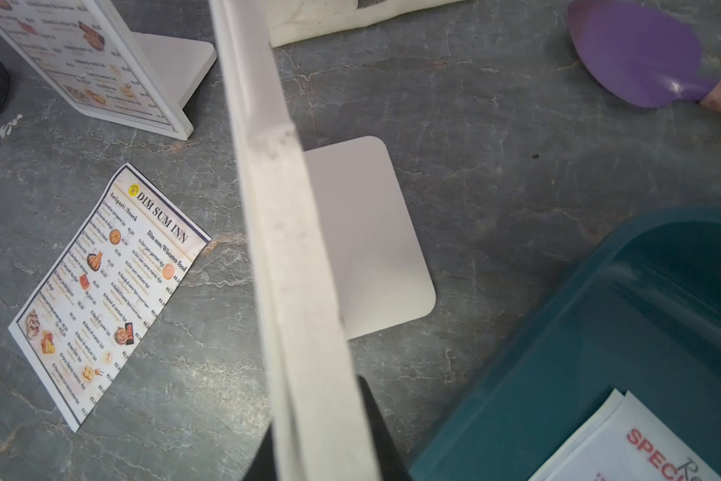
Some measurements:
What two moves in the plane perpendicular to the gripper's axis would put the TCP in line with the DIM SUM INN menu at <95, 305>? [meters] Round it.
Left 0.23 meters; down 0.11 meters.
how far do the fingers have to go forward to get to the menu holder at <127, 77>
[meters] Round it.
0.22 meters.
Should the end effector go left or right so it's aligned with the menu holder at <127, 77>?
Left.
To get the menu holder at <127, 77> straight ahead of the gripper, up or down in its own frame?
Up.
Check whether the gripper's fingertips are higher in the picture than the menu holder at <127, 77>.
No.
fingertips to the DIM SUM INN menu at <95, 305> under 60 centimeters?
Yes.
